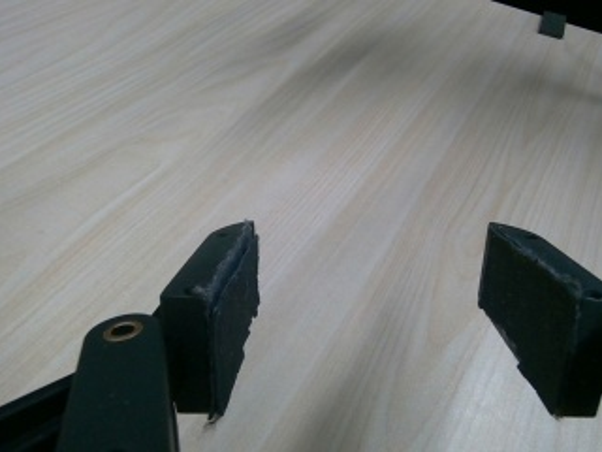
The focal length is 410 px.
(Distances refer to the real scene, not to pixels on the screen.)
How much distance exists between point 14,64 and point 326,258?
0.242 metres

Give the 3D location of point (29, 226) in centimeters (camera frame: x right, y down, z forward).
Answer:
(-12.1, 0.0, 19.3)

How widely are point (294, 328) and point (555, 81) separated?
0.269 m

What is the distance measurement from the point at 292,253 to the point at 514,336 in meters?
0.114

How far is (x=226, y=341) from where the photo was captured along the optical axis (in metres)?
0.078

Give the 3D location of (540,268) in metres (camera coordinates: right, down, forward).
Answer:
(0.046, 0.008, 0.074)

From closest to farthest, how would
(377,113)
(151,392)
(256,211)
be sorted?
(151,392) → (256,211) → (377,113)

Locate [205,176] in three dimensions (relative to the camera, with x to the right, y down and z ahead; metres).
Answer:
(-0.048, -0.026, 0.215)

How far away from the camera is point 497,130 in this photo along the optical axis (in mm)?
245

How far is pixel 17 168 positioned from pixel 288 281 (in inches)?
5.94

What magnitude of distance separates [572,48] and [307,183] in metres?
0.276

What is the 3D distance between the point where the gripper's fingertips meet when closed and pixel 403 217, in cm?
9.4

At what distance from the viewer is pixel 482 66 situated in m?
0.293

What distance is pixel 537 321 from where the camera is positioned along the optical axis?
0.248 ft

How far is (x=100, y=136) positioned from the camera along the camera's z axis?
23.3cm

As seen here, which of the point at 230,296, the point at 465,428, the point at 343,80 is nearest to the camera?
the point at 230,296

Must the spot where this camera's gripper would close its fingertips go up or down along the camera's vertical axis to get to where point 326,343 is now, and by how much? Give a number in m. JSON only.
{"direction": "down", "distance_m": 0.038}

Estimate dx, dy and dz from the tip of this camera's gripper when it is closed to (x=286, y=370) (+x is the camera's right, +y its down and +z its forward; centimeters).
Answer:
(-2.4, 4.6, 4.1)

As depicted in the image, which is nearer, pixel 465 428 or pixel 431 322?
pixel 465 428

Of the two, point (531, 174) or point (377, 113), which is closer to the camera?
point (531, 174)

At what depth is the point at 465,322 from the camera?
0.541 feet

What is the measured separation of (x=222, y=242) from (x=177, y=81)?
8.27 inches

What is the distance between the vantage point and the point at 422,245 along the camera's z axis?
189mm

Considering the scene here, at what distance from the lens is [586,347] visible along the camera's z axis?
0.215 ft

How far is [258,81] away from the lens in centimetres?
27.1

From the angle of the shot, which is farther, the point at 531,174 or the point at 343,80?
the point at 343,80

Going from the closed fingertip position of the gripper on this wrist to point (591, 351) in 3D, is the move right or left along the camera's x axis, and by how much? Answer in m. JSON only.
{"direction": "right", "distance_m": 0.031}
